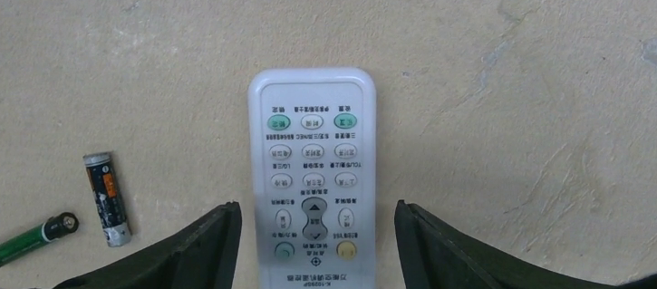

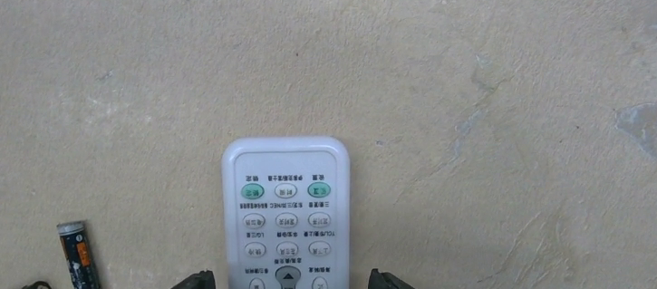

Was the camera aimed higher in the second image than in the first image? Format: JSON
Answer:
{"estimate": "yes"}
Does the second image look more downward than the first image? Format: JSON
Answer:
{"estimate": "no"}
